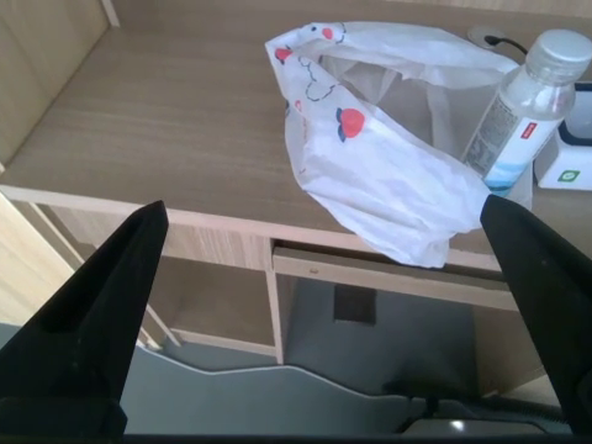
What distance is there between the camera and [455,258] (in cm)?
43.4

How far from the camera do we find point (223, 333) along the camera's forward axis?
0.956 metres

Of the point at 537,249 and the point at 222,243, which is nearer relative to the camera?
the point at 537,249

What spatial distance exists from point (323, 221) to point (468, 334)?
0.825 m

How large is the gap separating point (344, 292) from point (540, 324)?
1.047m

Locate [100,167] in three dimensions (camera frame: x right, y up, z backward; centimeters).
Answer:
(-23.0, 6.4, -46.8)

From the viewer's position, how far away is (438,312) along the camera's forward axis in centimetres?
110.5

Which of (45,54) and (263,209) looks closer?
(263,209)

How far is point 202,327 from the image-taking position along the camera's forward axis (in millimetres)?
960

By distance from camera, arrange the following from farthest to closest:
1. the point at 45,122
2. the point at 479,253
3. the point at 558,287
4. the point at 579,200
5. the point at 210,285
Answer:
the point at 210,285
the point at 45,122
the point at 579,200
the point at 479,253
the point at 558,287

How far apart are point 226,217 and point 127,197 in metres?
0.115

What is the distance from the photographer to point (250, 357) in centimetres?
103.2

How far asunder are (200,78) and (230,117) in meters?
0.094

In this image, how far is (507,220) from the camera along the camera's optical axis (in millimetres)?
116

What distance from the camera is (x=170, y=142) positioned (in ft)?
1.617

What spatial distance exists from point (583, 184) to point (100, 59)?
64.8cm

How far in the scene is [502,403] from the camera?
93.0 cm

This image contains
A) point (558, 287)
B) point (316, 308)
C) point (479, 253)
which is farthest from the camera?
point (316, 308)

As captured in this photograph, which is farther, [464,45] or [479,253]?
[464,45]

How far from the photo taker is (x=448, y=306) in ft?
3.679

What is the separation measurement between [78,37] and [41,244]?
0.304m

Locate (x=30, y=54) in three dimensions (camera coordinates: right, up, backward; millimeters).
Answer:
(-326, 205, -484)

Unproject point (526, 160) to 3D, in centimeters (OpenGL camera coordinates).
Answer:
(19.8, 5.3, -35.5)
